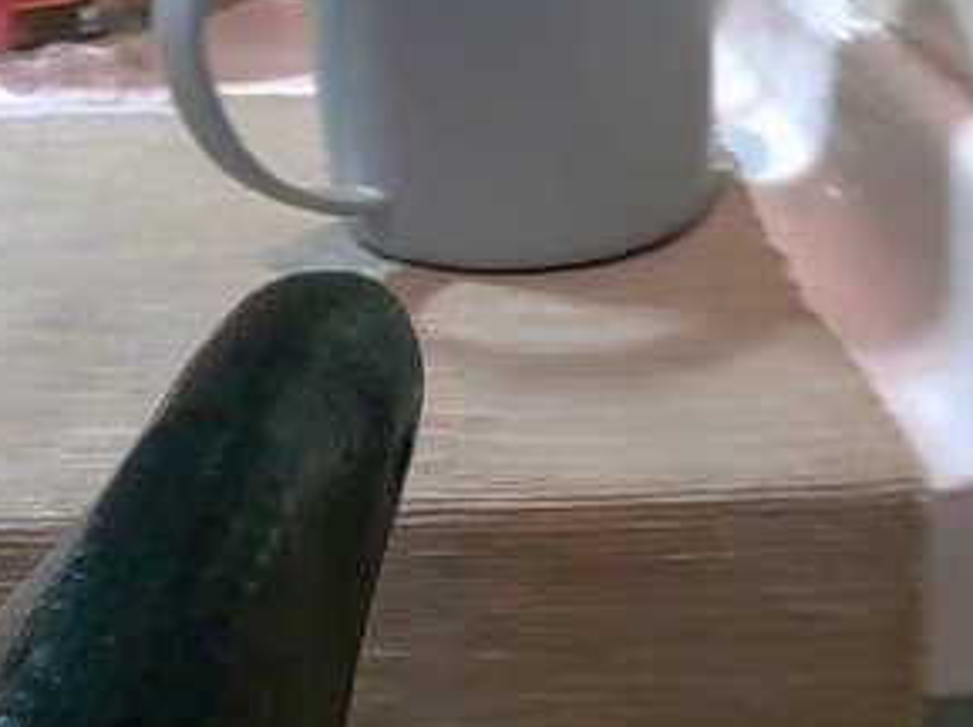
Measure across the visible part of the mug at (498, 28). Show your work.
Physical span ≈ 9.8 cm
Endpoints: (156, 28), (708, 28)
Span in the image = 708 − 156 = 552 px
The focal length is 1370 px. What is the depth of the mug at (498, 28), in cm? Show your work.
Distance = focal length × physical span / span in the image = 1370 × 9.8 / 552 = 24.3 cm
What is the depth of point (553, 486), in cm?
18.2
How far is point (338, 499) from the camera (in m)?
0.080
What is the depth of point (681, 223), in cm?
26.5
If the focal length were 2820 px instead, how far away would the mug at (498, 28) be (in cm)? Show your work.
Distance = focal length × physical span / span in the image = 2820 × 9.8 / 552 = 50.1 cm
